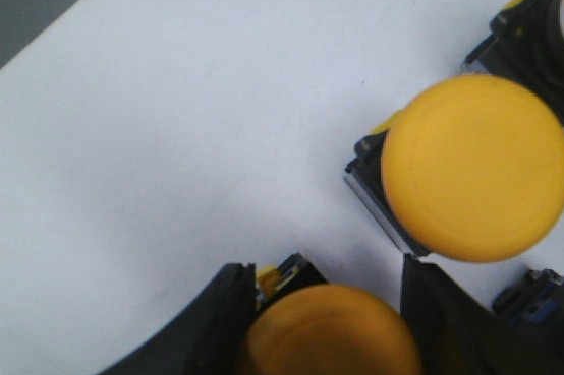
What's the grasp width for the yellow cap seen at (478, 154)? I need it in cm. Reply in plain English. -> Around 3.7 cm, I'd say.
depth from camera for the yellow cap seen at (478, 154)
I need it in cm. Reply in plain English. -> The yellow cap seen at (478, 154) sits about 9.9 cm away.
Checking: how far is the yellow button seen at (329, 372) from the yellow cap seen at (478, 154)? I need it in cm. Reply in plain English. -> Roughly 5.2 cm.
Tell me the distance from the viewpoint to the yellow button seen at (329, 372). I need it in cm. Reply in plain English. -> 9.8 cm.
